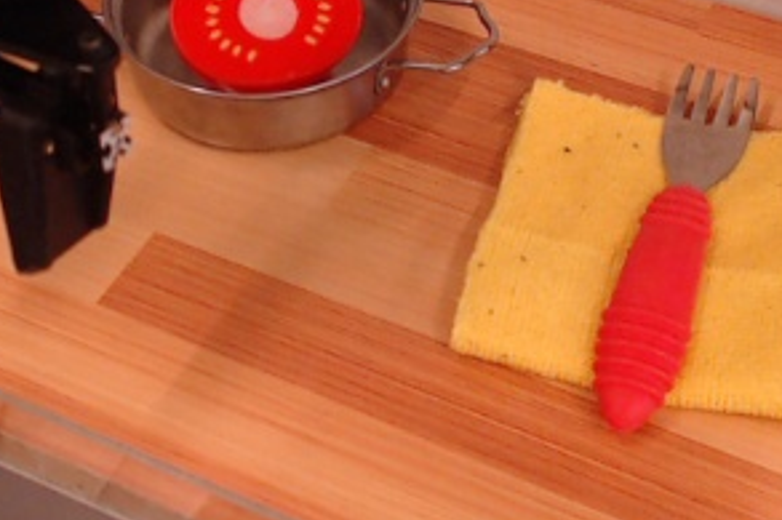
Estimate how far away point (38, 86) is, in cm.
35.5
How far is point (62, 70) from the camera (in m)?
0.359
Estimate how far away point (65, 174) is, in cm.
36.5
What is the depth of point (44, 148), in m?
0.355
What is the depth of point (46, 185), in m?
0.361
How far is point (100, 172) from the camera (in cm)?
38.6
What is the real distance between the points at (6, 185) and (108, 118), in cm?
3.1
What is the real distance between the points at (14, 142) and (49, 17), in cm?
2.9
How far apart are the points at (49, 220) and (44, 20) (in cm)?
4.7
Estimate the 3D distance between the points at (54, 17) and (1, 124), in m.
0.026
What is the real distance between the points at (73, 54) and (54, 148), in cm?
2.5
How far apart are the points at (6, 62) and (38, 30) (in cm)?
2.6
